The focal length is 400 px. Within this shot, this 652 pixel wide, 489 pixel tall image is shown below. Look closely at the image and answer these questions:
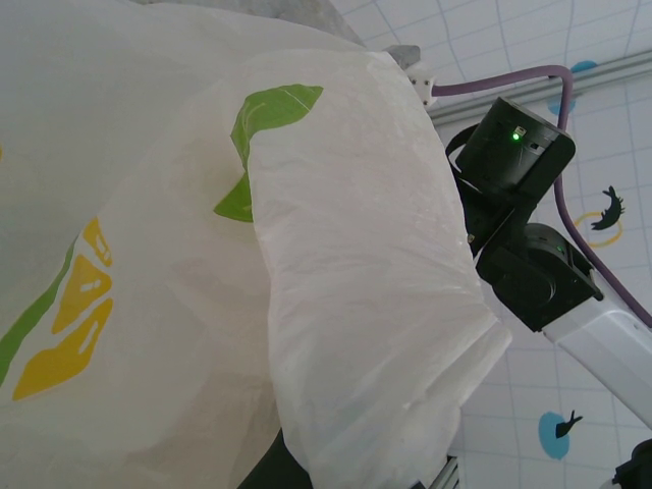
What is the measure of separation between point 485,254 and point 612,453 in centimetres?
63.5

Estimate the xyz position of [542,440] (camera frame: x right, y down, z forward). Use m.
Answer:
(0.408, 0.364, 0.740)

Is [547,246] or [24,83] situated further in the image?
[547,246]

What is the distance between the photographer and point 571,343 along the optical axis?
1.044 ft

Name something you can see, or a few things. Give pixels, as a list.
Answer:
- bag film (357, 265)

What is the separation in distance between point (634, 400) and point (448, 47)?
0.586 m

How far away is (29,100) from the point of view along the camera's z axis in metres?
0.204

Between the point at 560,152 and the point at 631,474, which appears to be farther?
the point at 631,474

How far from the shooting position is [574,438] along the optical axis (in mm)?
717

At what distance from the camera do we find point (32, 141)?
20.3cm

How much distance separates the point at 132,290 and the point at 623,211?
0.831 metres

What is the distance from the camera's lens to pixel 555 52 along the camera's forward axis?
0.698m

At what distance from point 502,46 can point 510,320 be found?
503 millimetres

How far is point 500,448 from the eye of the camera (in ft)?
2.534

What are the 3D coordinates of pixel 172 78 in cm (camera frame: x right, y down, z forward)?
(-10.3, -11.3, 26.8)

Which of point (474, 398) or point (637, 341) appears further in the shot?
point (474, 398)

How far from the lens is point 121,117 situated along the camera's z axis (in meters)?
0.246

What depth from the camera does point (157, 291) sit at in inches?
8.06
